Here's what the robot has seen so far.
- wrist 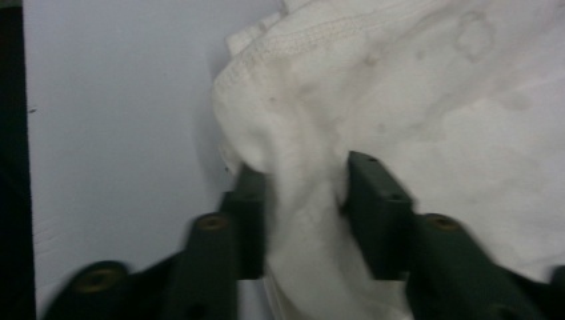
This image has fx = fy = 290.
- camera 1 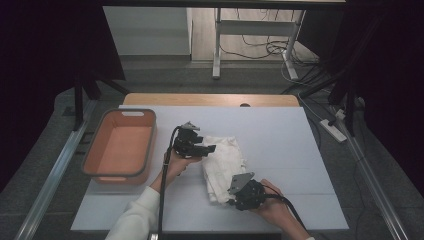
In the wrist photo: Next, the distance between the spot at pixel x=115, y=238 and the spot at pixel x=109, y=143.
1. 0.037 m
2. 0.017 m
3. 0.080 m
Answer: 1
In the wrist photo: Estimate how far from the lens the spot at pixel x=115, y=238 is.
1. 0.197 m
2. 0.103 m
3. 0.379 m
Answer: 2
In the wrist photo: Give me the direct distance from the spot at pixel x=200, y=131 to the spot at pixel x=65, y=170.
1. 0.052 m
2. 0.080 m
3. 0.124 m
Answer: 1
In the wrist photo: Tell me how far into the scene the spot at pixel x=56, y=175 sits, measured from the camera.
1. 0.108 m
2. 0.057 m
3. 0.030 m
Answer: 1
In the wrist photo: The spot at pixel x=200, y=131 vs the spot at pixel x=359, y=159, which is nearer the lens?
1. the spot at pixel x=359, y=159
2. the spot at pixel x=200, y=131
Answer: 1
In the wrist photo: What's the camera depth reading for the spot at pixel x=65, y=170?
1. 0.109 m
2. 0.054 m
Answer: 1
